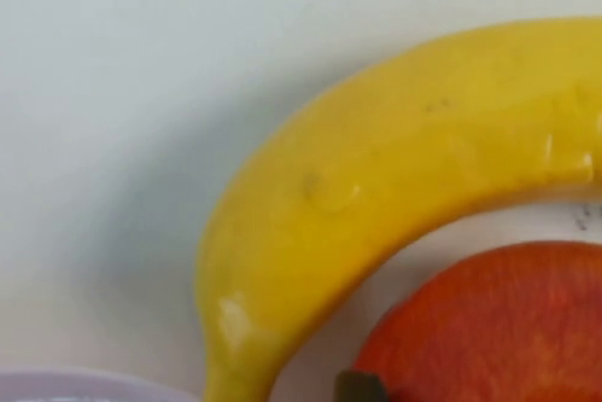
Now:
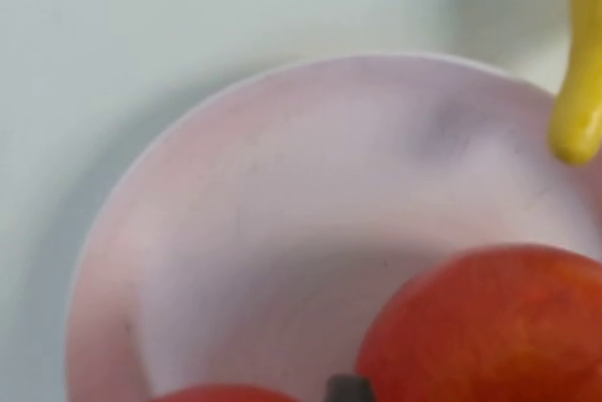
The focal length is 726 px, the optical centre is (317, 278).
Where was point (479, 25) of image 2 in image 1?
[141, 288]
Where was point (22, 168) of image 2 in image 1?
out of view
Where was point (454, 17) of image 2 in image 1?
[111, 280]
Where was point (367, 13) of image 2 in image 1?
[12, 283]
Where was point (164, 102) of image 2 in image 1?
out of view
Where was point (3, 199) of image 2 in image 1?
out of view
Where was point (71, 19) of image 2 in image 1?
out of view
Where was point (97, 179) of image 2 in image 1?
out of view
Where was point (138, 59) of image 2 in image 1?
out of view
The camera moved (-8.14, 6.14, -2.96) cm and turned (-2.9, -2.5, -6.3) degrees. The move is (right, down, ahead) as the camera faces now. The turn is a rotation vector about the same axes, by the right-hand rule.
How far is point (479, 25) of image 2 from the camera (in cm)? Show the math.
In image 1: (141, 288)
Lens distortion: small
Without the rotation = (141, 288) rotated by (2.9, 2.5, 6.3) degrees = (176, 234)
Shift in x = 176 - 479 = -303 px
Pixels from centre = 176 - 317 = -141 px
Depth = (focal length · move right - pixels from centre · move ahead) / shift = (726 · (-8.14) - (-141) · (-2.96)) / (-303) = (-5909.64 - 417.36) / (-303) = -6327 / (-303) = 20.9 cm
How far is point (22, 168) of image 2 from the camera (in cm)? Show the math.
In image 1: out of view, so can't triangulate
Depth by eye ≈ 24.5 cm
